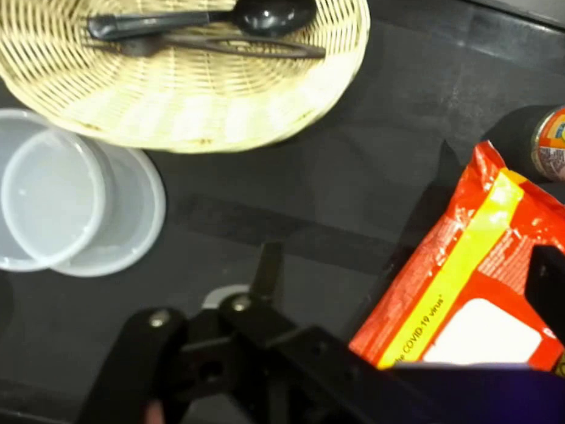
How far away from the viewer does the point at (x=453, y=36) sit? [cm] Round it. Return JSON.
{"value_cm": 32}

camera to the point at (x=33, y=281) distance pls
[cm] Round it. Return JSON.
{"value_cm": 37}

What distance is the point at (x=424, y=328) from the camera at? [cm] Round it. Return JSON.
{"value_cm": 31}

